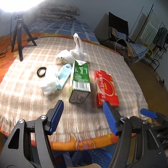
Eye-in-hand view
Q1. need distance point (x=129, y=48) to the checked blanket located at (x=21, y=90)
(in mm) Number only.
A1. 1148

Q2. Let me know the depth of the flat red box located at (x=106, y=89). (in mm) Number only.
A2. 254

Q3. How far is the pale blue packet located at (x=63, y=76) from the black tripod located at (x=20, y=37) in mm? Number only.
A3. 249

